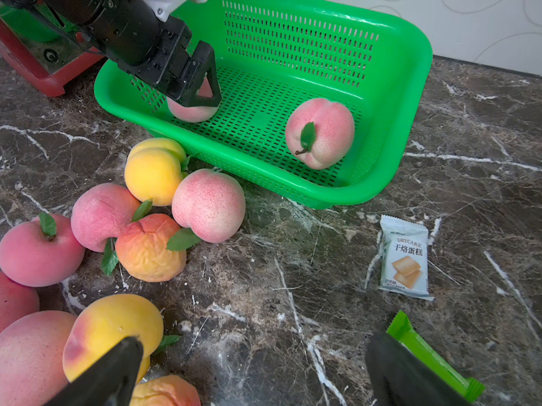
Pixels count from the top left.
Facing the same way as the lens, would the leaf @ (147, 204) be off to your left or right?
left
If a strip of tape covers one side edge of the picture far enough to hide the white snack packet @ (404, 235) but not the leaf, which edge is it on: left or right?
right
Which side of the peach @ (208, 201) is the white snack packet @ (404, 235) on, right or left?
right
In the unaltered camera image, is the peach to the right or left of the gripper?
left
